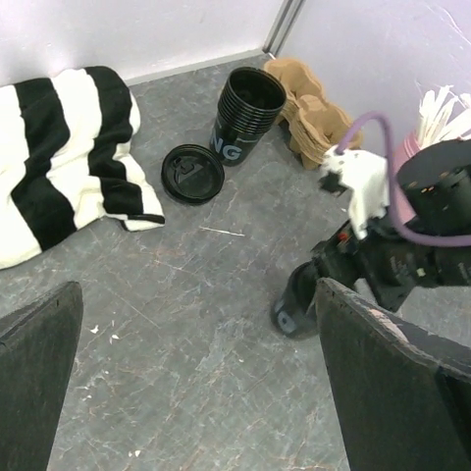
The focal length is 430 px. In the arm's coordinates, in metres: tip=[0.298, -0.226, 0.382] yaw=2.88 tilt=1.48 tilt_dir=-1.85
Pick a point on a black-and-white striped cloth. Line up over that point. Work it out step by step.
Black-and-white striped cloth: at (15, 167)
Spot straight below the gripper: (112, 443)
Gap right in the image ≈ -0.154 m
Gap up in the image ≈ 0.284 m
Image right, in the arm's axes = (cos(yaw), sin(yaw)) = (cos(2.88), sin(2.88)) = (-0.966, 0.259)
Image up, in the arm's axes = (-sin(yaw), cos(yaw)) = (-0.259, -0.966)
Move = gap right × image right + gap up × image up = -0.154 × (-0.966, 0.259) + 0.284 × (-0.259, -0.966) = (0.075, -0.314) m
Goal = tip + move = (0.298, -0.226) + (0.075, -0.314) = (0.373, -0.540) m
Distance to move = √(0.075² + (-0.314)²) = 0.323 m
Already lined up (within 0.02 m)? 0.323 ≥ 0.02, so no
